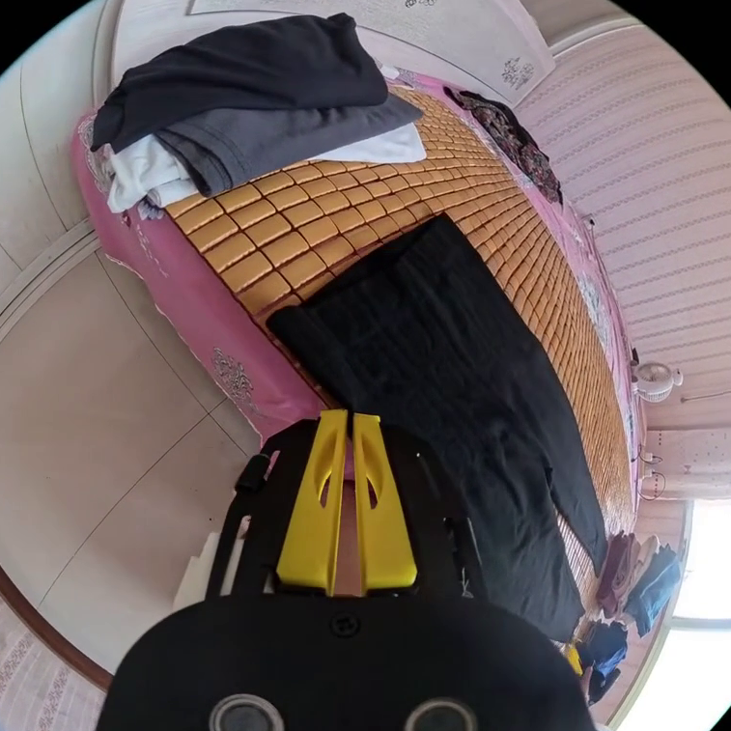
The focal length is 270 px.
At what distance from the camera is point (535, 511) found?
1.048 ft

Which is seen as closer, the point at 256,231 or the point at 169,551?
the point at 256,231

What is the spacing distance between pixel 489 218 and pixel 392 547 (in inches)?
21.92

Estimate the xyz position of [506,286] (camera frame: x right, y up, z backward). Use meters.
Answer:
(0.229, 0.136, -0.409)

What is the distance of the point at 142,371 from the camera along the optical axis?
549mm

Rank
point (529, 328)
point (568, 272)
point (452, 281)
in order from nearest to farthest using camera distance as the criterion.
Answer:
point (452, 281)
point (529, 328)
point (568, 272)

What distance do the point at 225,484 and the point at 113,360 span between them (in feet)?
1.448

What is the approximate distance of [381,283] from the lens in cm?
26.5

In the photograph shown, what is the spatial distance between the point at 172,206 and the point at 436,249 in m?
0.291

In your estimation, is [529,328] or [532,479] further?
[529,328]

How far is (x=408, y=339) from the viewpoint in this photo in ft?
0.867

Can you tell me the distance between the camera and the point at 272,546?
5.8 centimetres

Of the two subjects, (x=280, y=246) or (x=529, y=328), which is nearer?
(x=280, y=246)

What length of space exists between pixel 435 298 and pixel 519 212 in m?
0.519

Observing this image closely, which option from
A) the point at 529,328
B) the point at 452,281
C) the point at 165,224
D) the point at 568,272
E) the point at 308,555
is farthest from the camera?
the point at 568,272

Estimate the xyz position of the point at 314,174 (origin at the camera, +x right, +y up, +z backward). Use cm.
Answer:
(-5.4, 21.8, -26.7)

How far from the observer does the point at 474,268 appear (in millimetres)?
353

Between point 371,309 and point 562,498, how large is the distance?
47.3 centimetres

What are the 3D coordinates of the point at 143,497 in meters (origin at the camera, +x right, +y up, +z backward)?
(-0.541, -0.297, -0.466)

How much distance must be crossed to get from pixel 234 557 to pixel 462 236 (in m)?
0.424

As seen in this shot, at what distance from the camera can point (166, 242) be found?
20.3 centimetres

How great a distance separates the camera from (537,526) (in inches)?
12.56

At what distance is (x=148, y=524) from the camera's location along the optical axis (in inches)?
17.70
